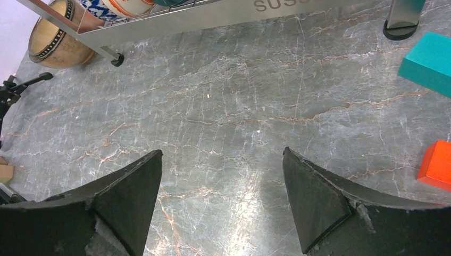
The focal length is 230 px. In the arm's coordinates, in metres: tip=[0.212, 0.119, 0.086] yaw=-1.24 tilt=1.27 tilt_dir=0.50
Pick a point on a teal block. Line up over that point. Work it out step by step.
Teal block: at (425, 68)
Spot straight below the gripper: (262, 172)
Offset right in the image ≈ 0.130 m
Offset up in the image ≈ 0.059 m
Image right, in the arm's axes = (cos(yaw), sin(yaw)) = (cos(-1.24), sin(-1.24)) = (0.325, -0.946)
Image up, in the arm's axes = (-sin(yaw), cos(yaw)) = (0.946, 0.325)
Move = offset right × image right + offset up × image up = 0.130 × (0.325, -0.946) + 0.059 × (0.946, 0.325) = (0.098, -0.104) m
Goal = tip + move = (0.212, 0.119) + (0.098, -0.104) = (0.310, 0.015) m
Length of the move = √(0.098² + (-0.104)²) = 0.143 m
Lined up before moving (within 0.02 m)? 0.143 ≥ 0.02, so no
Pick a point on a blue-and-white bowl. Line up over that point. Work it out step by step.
Blue-and-white bowl: at (103, 10)
Spot straight below the gripper: (262, 172)
Offset right in the image ≈ -0.166 m
Offset up in the image ≈ 0.199 m
Image right, in the arm's axes = (cos(yaw), sin(yaw)) = (cos(-1.24), sin(-1.24)) = (0.325, -0.946)
Image up, in the arm's axes = (-sin(yaw), cos(yaw)) = (0.946, 0.325)
Move = offset right × image right + offset up × image up = -0.166 × (0.325, -0.946) + 0.199 × (0.946, 0.325) = (0.134, 0.222) m
Goal = tip + move = (0.212, 0.119) + (0.134, 0.222) = (0.346, 0.341) m
Length of the move = √(0.134² + 0.222²) = 0.259 m
Lined up before moving (within 0.02 m)? 0.259 ≥ 0.02, so no
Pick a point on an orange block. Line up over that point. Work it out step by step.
Orange block: at (434, 174)
Spot straight below the gripper: (262, 172)
Offset right in the image ≈ 0.118 m
Offset up in the image ≈ -0.014 m
Image right, in the arm's axes = (cos(yaw), sin(yaw)) = (cos(-1.24), sin(-1.24)) = (0.325, -0.946)
Image up, in the arm's axes = (-sin(yaw), cos(yaw)) = (0.946, 0.325)
Move = offset right × image right + offset up × image up = 0.118 × (0.325, -0.946) + (-0.014) × (0.946, 0.325) = (0.025, -0.116) m
Goal = tip + move = (0.212, 0.119) + (0.025, -0.116) = (0.237, 0.003) m
Length of the move = √(0.025² + (-0.116)²) = 0.119 m
Lined up before moving (within 0.02 m)? 0.119 ≥ 0.02, so no
